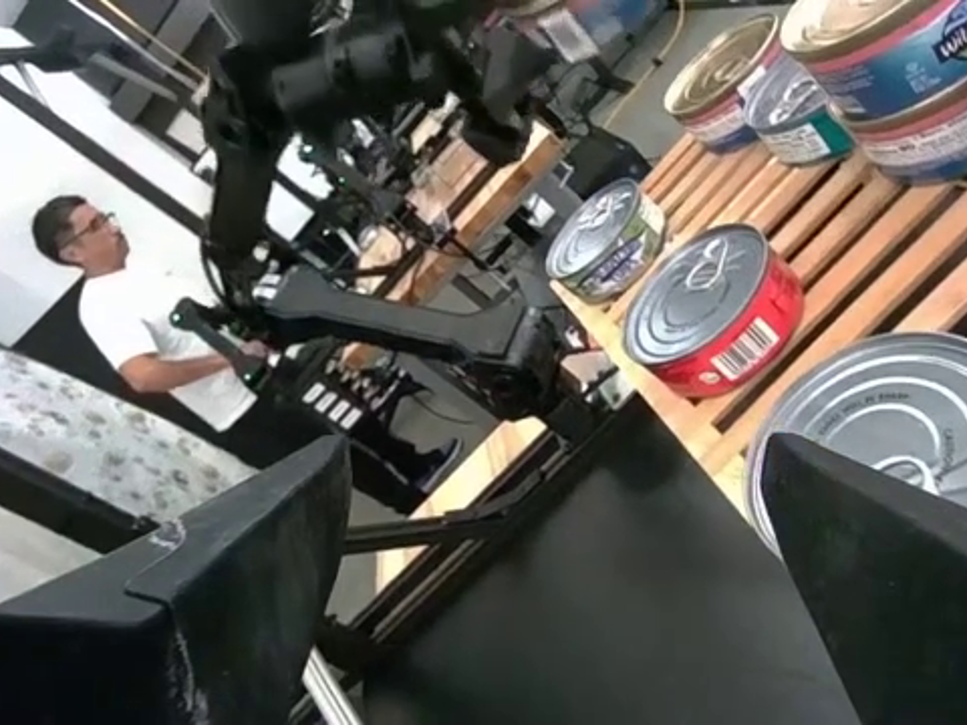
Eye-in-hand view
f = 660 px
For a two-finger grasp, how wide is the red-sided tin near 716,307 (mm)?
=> Maybe 76 mm.
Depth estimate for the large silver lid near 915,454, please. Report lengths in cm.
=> About 18.8 cm from the camera.
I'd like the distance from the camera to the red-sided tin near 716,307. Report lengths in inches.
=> Looks like 11.9 in.
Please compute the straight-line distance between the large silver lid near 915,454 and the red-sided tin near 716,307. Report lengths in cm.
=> Looks like 12.7 cm.
